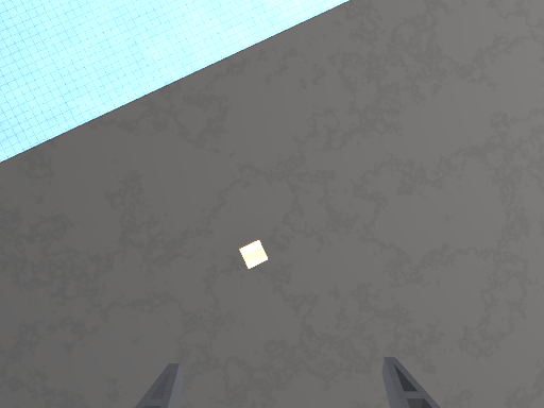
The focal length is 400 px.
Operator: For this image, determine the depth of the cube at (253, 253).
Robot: About 39.9 centimeters from the camera.
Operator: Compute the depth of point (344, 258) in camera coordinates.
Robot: I'd say 43.4 centimeters.
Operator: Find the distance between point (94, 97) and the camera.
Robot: Somewhere near 115.3 centimeters.
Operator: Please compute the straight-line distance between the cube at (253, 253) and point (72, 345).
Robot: Approximately 20.0 centimeters.
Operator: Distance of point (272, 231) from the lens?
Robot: 42.4 centimeters or so.
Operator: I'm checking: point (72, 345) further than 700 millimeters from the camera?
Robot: No
